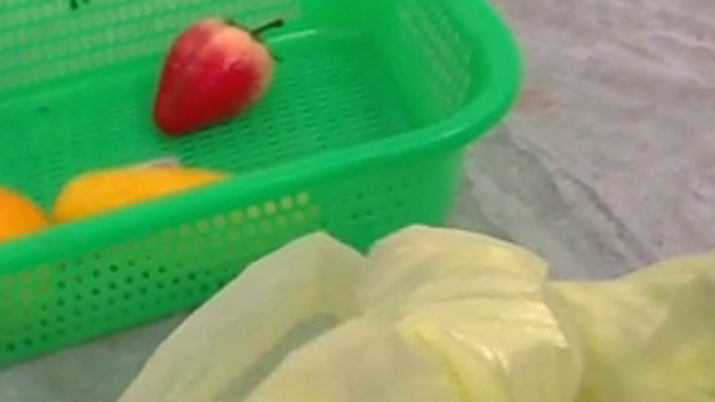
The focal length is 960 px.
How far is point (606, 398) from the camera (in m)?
0.11
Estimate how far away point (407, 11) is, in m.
0.54
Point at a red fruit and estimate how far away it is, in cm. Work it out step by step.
Location: (216, 72)
Edge pixels: (163, 75), (271, 80)
Size in pixels = √((271 - 163)² + (80 - 75)²) = 108 px
Physical size ≈ 5.9 cm
Distance = focal length · physical size / size in pixels = 960 · 5.9 / 108 = 52.4 cm
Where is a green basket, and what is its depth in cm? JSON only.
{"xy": [37, 33], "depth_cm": 56.3}
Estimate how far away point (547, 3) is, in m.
0.65
